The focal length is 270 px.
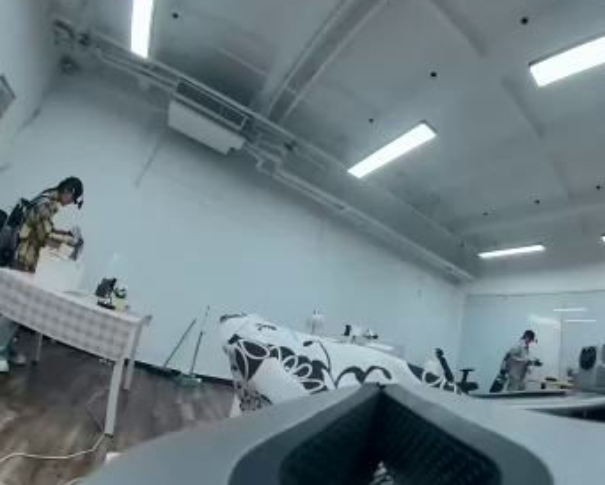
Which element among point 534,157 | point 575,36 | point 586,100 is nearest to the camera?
point 575,36

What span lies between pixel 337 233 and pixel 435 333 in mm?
3159

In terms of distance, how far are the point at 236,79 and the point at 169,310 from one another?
116.53 inches

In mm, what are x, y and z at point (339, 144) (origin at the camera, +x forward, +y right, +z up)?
(4113, 541, 1549)

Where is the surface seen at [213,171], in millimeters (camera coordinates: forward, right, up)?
(3812, -1260, 984)

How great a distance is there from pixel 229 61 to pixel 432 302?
18.200 feet

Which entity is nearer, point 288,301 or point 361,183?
point 288,301

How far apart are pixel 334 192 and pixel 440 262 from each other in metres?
2.535

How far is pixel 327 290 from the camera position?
4229 millimetres

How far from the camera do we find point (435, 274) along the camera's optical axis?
17.835ft

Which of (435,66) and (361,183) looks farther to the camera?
(361,183)

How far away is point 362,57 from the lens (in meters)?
2.573

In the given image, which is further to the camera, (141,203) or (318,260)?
(318,260)

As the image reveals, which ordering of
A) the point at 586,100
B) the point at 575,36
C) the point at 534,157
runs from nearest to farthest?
the point at 575,36, the point at 586,100, the point at 534,157

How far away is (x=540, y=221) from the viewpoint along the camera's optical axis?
364.0cm

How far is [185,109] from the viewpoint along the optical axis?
3.017 metres

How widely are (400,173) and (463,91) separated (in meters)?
1.927

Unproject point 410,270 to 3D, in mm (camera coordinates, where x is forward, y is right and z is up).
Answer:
(5109, 2176, -579)

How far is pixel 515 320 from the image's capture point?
416.1 cm

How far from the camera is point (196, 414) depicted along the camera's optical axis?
2194 millimetres

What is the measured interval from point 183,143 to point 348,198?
2.648m

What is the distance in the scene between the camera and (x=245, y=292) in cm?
374.5

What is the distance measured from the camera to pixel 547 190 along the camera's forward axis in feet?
10.567
